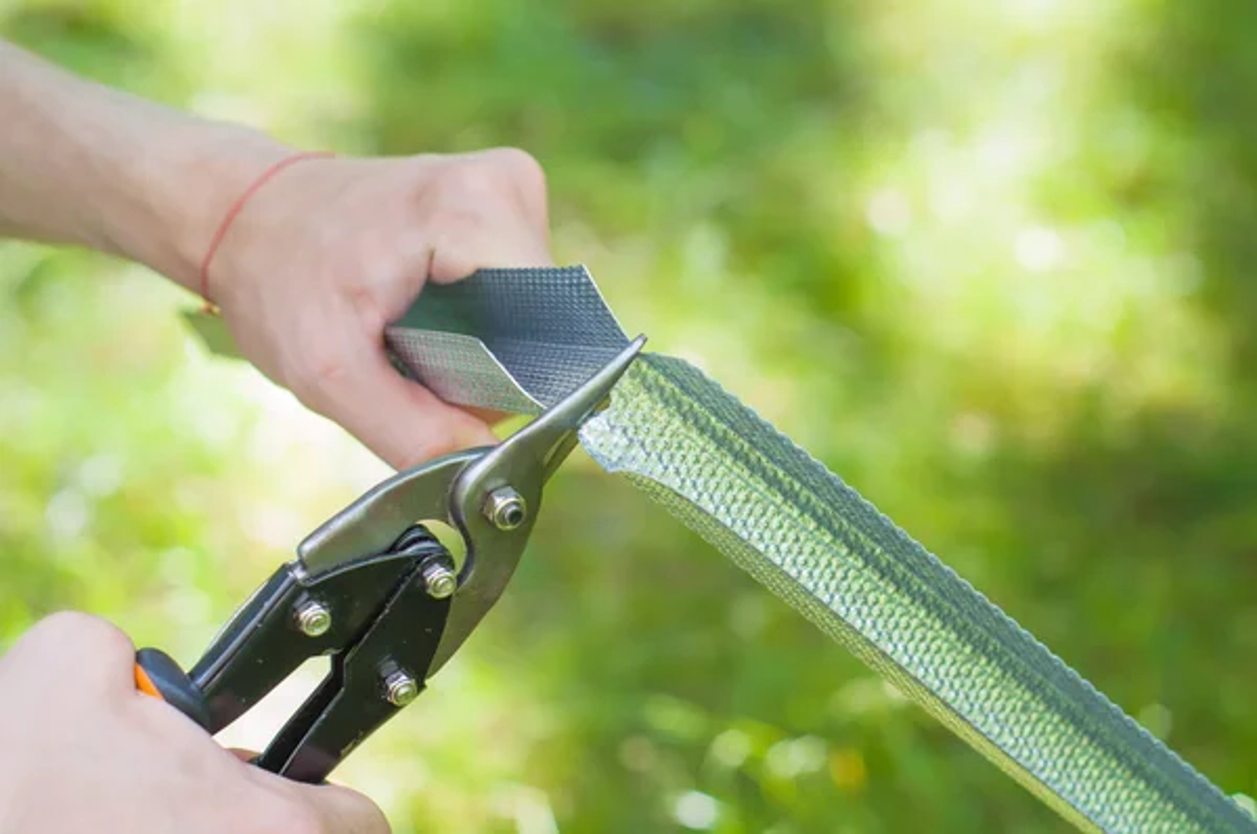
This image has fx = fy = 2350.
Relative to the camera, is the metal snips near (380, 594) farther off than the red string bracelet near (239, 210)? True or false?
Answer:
False.
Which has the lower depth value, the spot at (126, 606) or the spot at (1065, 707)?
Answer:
The spot at (1065, 707).
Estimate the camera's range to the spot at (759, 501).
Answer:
~62.9 centimetres.
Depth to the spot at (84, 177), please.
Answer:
~80.4 centimetres.
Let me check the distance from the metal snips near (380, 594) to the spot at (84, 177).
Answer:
~25.5 centimetres.
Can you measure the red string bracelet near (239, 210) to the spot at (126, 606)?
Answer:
~32.8 centimetres.
